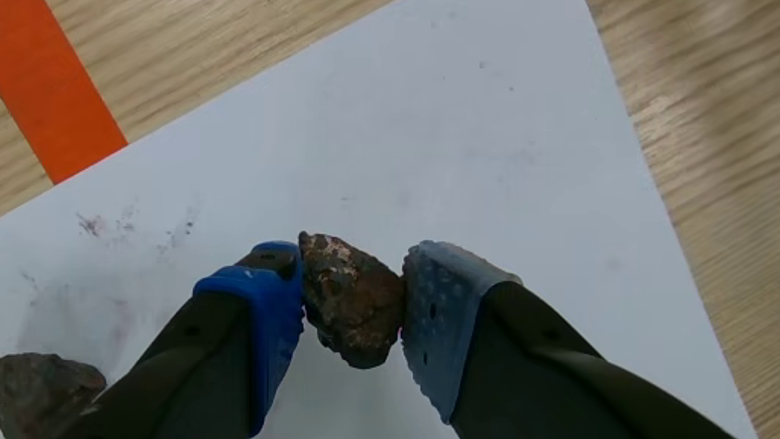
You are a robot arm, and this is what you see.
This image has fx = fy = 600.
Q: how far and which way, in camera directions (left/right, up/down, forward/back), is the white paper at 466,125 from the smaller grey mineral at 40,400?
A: 99 mm to the right; 65 mm up; 25 mm forward
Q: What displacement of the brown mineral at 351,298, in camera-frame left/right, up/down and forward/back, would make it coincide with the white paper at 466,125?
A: 32 mm to the right; 43 mm up; 23 mm forward
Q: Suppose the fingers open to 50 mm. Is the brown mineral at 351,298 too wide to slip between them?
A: no
